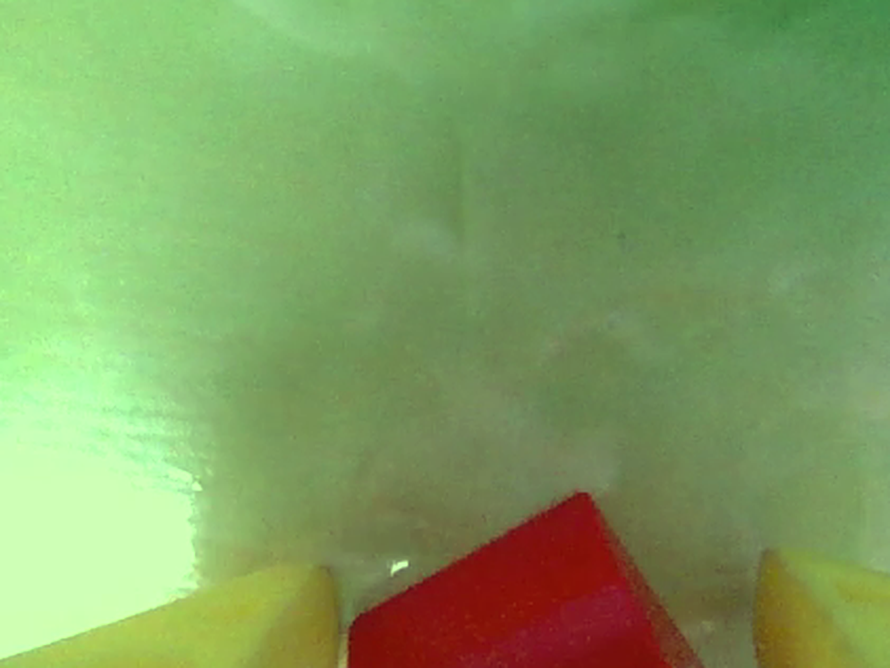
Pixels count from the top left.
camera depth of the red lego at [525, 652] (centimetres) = 7.4
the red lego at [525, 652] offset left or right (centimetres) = 0.2 to the left
